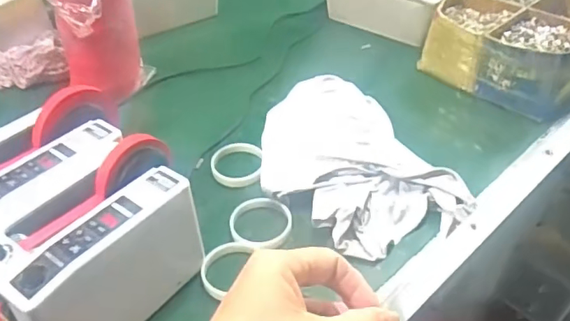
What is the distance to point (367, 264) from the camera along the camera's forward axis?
2.163 feet

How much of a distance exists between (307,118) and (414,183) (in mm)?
202

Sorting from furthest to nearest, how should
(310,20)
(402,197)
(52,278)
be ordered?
(310,20)
(402,197)
(52,278)

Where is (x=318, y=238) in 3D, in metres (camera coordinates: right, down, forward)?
(0.045, 0.103, 0.703)

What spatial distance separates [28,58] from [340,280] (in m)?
0.940

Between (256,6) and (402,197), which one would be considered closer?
(402,197)

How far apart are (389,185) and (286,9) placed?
58.7 cm

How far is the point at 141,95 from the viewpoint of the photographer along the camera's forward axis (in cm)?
97.3

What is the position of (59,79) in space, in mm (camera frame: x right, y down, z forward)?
(-430, -153, 1008)

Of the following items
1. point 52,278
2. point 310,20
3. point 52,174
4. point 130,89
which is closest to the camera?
point 52,278

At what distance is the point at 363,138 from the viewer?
2.670 feet

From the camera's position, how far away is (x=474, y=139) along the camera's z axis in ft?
3.035

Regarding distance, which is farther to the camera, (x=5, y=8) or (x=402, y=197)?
(x=5, y=8)

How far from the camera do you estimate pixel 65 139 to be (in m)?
0.662

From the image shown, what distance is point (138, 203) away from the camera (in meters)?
0.569

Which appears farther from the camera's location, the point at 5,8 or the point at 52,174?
the point at 5,8

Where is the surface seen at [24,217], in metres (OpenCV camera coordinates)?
(-0.280, 0.061, 0.568)

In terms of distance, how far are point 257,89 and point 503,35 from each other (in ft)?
1.455

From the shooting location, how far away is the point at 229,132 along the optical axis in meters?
0.902

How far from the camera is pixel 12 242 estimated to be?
536mm

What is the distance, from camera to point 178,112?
93.2cm

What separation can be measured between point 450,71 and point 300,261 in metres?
0.801

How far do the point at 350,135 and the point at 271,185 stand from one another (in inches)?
6.10
